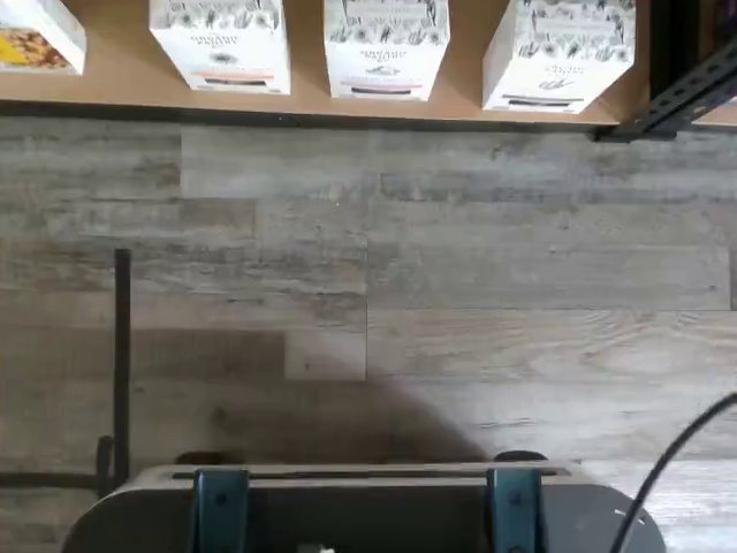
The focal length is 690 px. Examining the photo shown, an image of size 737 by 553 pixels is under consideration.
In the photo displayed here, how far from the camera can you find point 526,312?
921mm

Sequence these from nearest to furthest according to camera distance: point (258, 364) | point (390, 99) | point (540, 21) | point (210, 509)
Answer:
point (210, 509)
point (540, 21)
point (390, 99)
point (258, 364)

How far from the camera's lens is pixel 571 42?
26.67 inches

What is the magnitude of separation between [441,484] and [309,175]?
0.487 metres

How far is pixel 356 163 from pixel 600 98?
0.318m

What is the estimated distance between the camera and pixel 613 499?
1.913 feet

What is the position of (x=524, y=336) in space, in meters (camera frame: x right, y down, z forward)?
(0.193, 0.063, 0.919)

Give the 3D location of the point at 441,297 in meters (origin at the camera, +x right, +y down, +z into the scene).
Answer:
(0.084, 0.011, 0.917)

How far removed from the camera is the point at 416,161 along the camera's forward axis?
3.044 feet

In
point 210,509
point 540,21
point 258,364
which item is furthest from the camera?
point 258,364

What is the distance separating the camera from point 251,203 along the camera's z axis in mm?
916

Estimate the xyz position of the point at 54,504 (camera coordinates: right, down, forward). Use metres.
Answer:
(-0.412, 0.273, 0.890)

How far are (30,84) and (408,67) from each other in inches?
18.19

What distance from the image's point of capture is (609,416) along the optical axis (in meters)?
0.919

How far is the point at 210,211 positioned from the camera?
0.914 meters

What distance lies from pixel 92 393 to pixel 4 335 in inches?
5.33

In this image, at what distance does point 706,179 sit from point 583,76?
32.4 centimetres

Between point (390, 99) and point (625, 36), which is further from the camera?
point (390, 99)

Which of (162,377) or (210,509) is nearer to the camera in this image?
(210,509)

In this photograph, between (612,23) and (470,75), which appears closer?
(612,23)

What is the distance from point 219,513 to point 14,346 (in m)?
0.509

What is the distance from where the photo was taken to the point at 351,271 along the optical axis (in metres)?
0.915

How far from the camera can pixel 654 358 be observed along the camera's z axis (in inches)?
36.46
